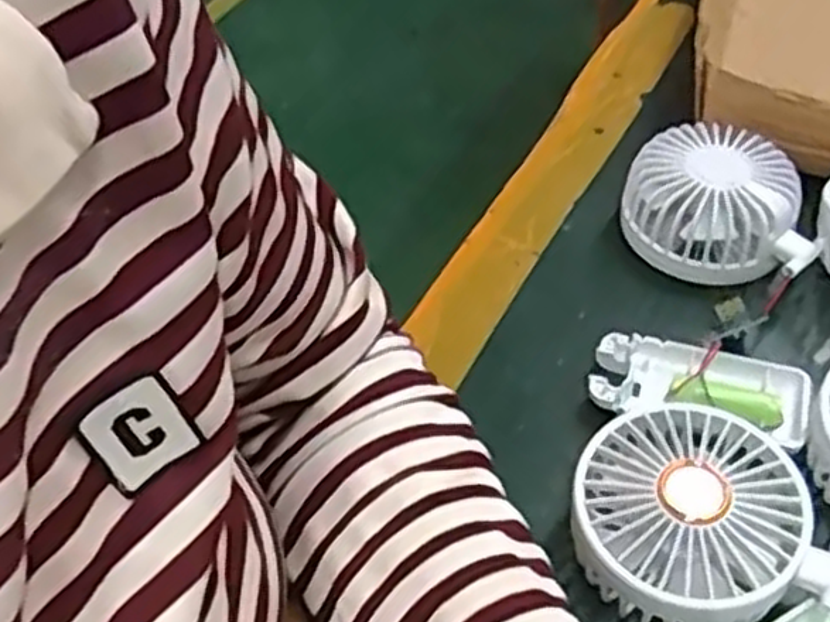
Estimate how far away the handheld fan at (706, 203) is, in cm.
49.3
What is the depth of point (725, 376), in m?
0.425
